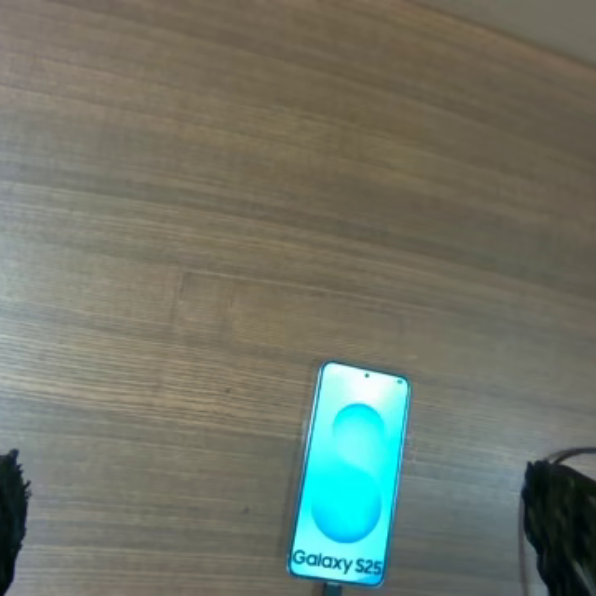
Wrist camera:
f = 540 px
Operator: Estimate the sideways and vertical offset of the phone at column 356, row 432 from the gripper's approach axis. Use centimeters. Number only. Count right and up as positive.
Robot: (5.0, -18.0)
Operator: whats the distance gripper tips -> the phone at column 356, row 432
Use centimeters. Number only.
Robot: 29.6
